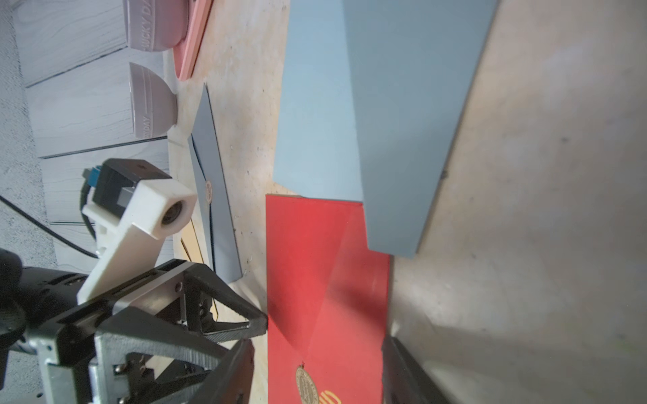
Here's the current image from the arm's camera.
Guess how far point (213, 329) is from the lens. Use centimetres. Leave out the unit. 18.6
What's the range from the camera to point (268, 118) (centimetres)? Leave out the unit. 15.5
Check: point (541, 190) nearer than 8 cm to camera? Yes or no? Yes
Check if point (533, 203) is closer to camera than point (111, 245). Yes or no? Yes
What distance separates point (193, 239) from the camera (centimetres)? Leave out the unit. 36.3
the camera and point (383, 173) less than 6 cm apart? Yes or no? No
